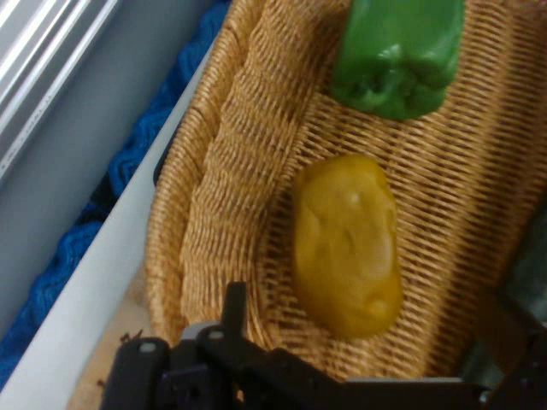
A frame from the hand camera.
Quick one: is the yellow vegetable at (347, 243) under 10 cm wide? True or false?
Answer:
True.
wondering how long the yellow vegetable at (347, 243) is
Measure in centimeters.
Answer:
Roughly 9.3 cm at its longest.
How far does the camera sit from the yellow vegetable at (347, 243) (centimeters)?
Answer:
24.6 cm, roughly.
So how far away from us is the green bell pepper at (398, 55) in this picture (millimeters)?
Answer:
It's roughly 264 mm from the lens.
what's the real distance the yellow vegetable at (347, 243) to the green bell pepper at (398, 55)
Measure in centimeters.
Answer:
That's roughly 10.0 cm.
